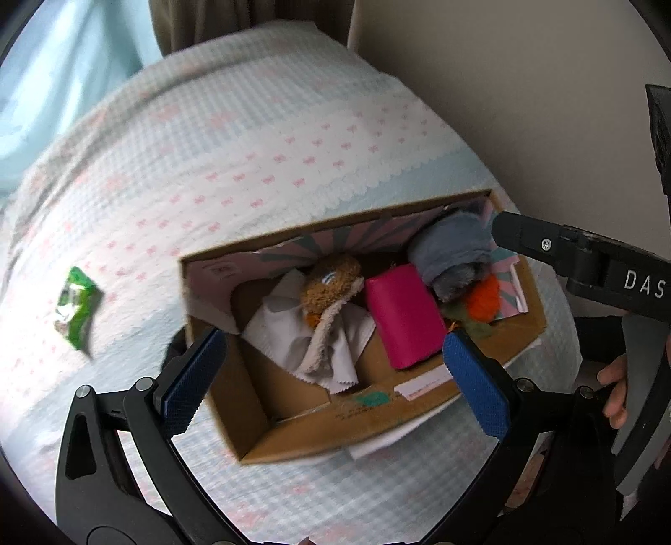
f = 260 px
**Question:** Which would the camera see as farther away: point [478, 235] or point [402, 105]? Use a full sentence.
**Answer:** Comparing how far point [478, 235] and point [402, 105] are from the camera, the farther is point [402, 105].

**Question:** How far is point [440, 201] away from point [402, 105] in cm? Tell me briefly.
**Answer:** The estimated distance from point [402, 105] to point [440, 201] is 28.6 centimetres.

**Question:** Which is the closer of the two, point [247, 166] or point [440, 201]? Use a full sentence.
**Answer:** Comparing point [247, 166] with point [440, 201], the nearer to the camera is point [440, 201].

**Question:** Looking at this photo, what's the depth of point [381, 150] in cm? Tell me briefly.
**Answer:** The depth of point [381, 150] is 35.1 centimetres.

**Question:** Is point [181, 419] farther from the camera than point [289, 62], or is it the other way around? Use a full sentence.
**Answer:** In terms of distance to the camera, between point [181, 419] and point [289, 62] the larger belongs to point [289, 62].

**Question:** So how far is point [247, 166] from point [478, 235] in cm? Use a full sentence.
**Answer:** The actual distance between point [247, 166] and point [478, 235] is close to 29.1 centimetres.

